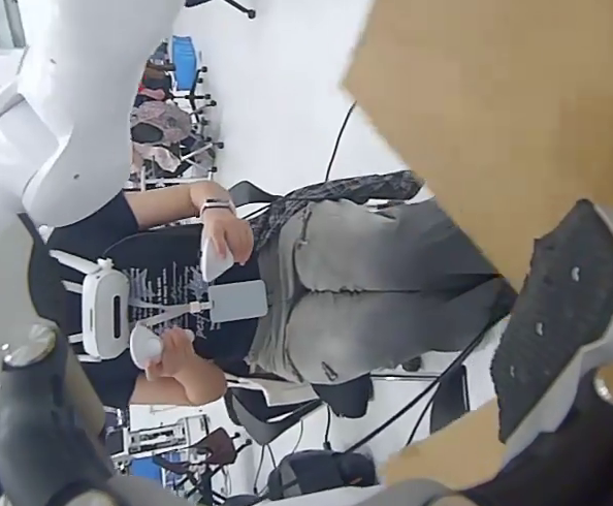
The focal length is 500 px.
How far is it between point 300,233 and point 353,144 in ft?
3.322

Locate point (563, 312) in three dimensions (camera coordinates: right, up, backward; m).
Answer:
(0.042, -0.010, -0.084)

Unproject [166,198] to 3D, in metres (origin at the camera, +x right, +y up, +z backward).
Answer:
(-0.289, 0.105, -0.973)

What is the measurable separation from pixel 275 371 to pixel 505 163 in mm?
959

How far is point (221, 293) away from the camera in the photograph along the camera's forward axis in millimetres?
973

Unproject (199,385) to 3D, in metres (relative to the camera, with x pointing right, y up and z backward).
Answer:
(-0.219, -0.261, -0.995)

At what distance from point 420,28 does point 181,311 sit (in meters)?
0.883

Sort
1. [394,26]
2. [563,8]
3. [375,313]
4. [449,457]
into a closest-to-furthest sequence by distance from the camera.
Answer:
[563,8] < [394,26] < [449,457] < [375,313]

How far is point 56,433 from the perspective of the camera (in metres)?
0.073

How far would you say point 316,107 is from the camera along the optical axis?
216.3 centimetres

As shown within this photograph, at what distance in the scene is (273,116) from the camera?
2634 mm

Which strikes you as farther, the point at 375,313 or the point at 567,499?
the point at 375,313

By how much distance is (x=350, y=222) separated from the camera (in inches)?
35.17

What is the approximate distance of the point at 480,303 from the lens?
2.595ft

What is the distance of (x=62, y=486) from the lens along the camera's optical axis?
6.6 centimetres

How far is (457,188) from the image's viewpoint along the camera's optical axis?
157 millimetres

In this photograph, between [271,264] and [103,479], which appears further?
[271,264]

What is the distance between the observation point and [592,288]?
0.265 feet

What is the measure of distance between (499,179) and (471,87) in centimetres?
2.8

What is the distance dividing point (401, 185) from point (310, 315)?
0.307 m

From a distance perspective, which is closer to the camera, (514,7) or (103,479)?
(103,479)

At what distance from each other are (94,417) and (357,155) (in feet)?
5.983

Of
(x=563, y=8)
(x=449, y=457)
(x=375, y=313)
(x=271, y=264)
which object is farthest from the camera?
(x=271, y=264)
